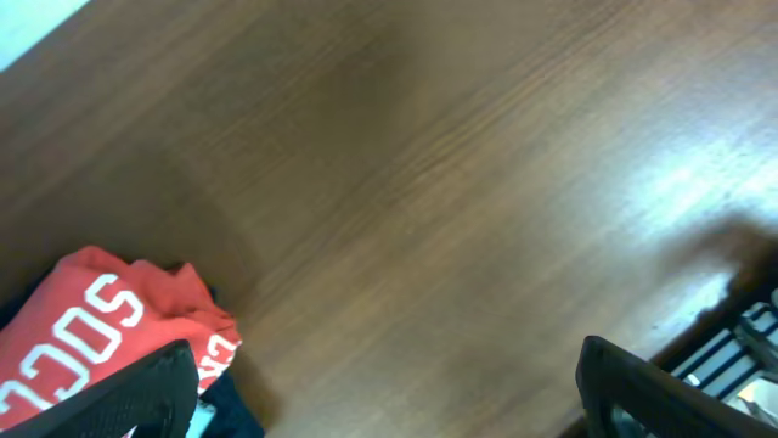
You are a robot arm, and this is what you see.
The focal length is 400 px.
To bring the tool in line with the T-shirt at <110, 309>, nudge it left.
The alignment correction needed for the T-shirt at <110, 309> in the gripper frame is 10 in left and 6 in down.
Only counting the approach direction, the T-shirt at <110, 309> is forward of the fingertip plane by 8 in.
